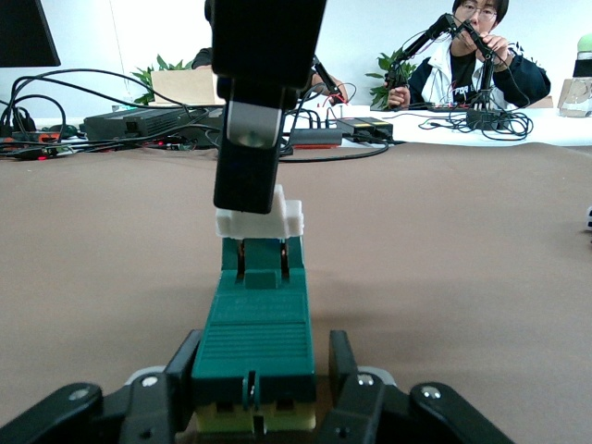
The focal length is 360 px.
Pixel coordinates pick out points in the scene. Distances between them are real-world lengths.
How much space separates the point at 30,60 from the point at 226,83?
2.602ft

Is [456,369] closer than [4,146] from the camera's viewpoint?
Yes

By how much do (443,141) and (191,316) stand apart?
652 mm

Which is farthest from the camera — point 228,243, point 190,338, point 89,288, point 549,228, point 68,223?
point 68,223

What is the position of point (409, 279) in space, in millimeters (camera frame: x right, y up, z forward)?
(71, -35, 231)

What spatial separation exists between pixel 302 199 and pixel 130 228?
16.8cm

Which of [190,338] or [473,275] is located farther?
[473,275]

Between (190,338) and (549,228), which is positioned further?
(549,228)

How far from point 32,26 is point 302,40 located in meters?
0.803

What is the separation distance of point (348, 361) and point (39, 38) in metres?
0.856

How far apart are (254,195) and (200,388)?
78 millimetres

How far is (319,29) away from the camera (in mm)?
123

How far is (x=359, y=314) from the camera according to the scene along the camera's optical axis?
0.200 metres

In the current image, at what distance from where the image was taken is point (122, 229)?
0.317 m

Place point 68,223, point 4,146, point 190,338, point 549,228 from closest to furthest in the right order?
1. point 190,338
2. point 549,228
3. point 68,223
4. point 4,146

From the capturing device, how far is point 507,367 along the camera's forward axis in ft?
0.531

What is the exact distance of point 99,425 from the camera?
10.2 cm

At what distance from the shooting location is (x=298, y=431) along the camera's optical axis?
133 millimetres

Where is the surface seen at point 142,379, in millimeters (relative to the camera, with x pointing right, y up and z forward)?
(-50, -49, 114)

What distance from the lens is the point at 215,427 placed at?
0.129m

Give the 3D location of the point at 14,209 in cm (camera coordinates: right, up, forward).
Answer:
(-29.7, 1.7, 37.1)

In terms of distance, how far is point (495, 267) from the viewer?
242 mm

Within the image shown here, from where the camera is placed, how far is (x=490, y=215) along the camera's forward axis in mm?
327
